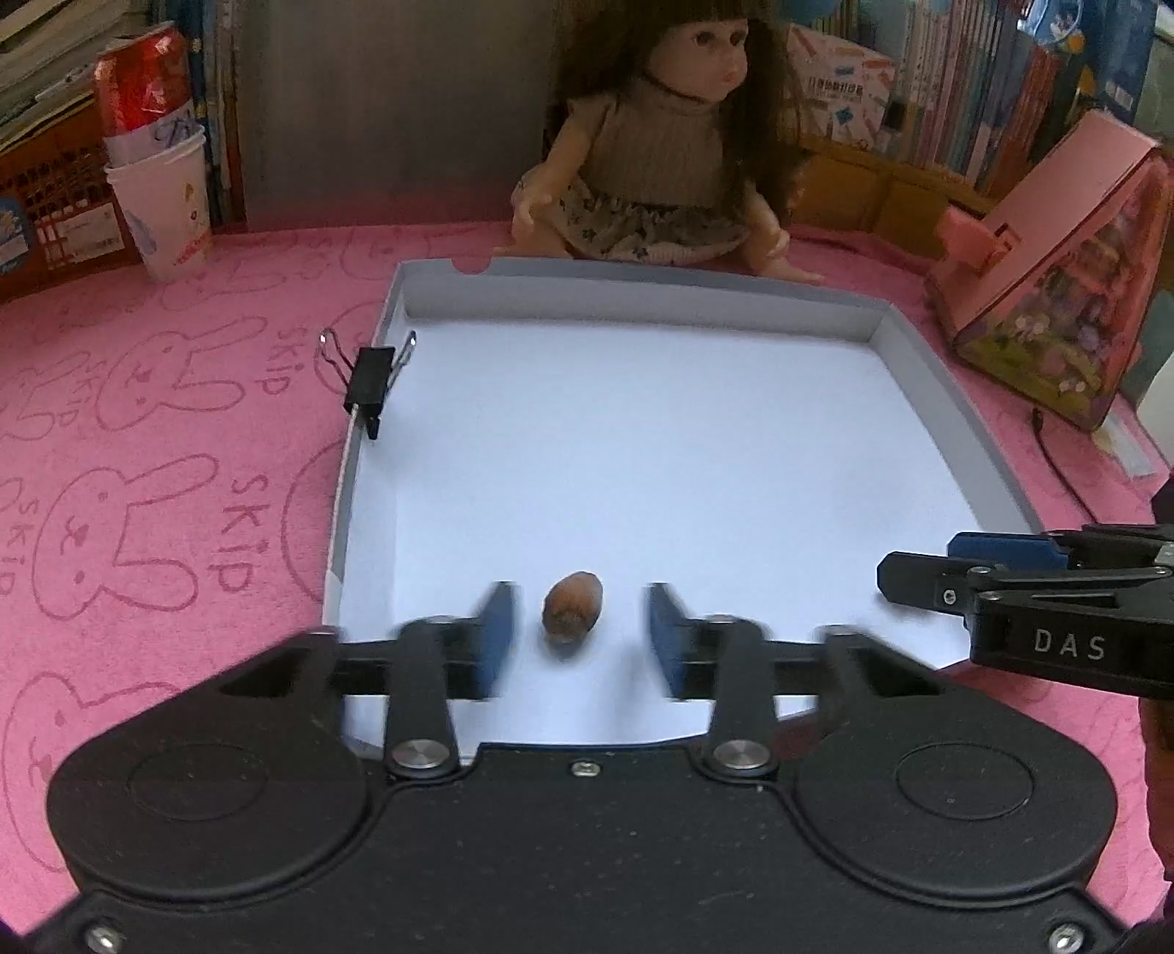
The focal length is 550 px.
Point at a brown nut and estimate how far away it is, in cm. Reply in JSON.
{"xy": [572, 607], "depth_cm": 16.3}
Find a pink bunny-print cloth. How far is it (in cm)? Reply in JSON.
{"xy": [173, 425], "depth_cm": 20.9}
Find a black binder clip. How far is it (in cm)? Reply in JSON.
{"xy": [376, 369], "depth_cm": 19.7}
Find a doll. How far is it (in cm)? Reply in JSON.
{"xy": [670, 91], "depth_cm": 27.5}
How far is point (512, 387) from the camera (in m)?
0.25
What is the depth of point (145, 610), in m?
0.15
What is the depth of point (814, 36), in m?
0.31
